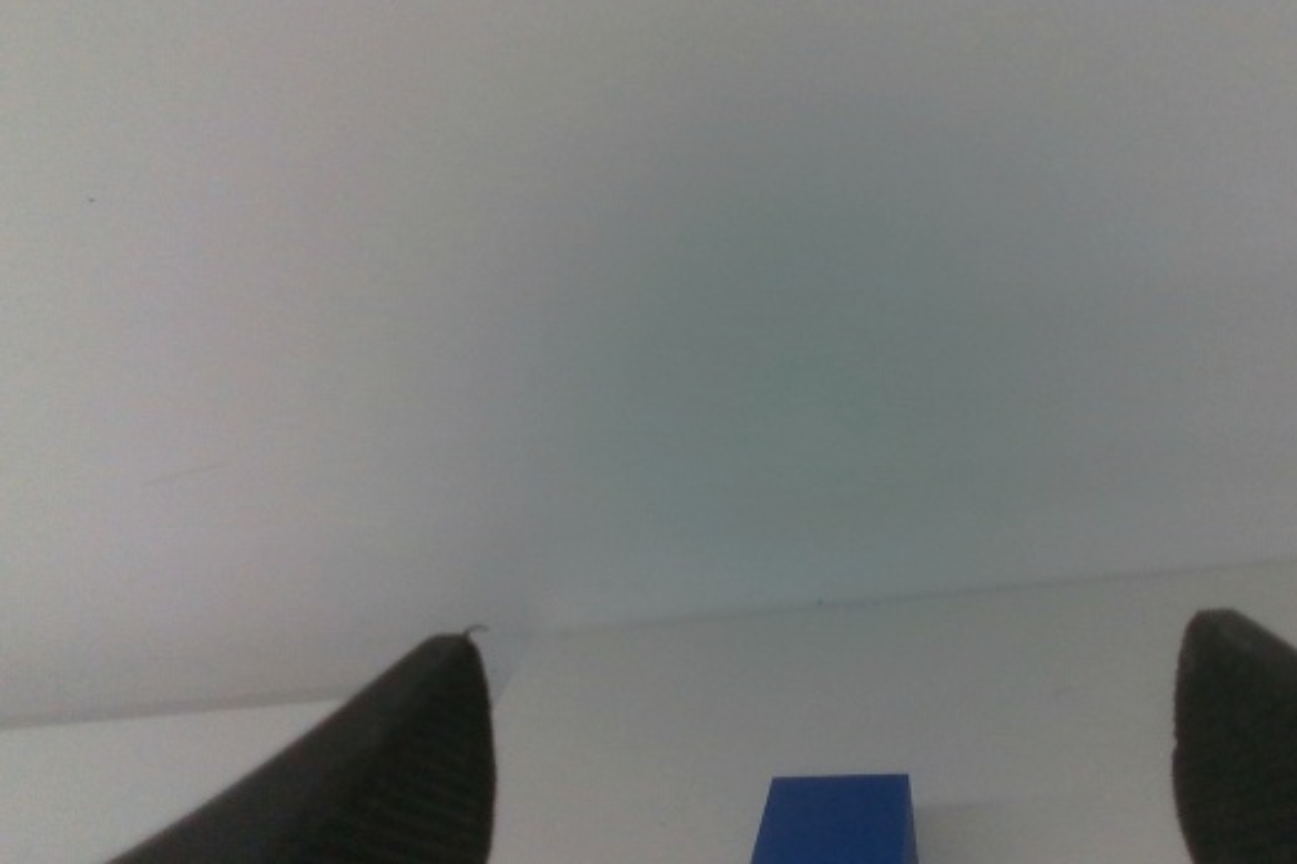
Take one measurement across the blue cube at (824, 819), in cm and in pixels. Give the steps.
Real size: about 5.1 cm
Opposite edges: (763, 819), (912, 819)
Size in pixels = 912 - 763 = 149 px
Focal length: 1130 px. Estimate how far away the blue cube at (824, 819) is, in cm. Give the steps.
Depth = focal length * real size / size in pixels = 1130 * 5.1 / 149 = 38.7 cm
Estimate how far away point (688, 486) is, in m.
0.640
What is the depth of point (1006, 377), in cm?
61.5
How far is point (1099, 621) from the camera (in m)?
0.601
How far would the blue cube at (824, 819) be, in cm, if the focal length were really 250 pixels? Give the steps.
Depth = focal length * real size / size in pixels = 250 * 5.1 / 149 = 8.6 cm
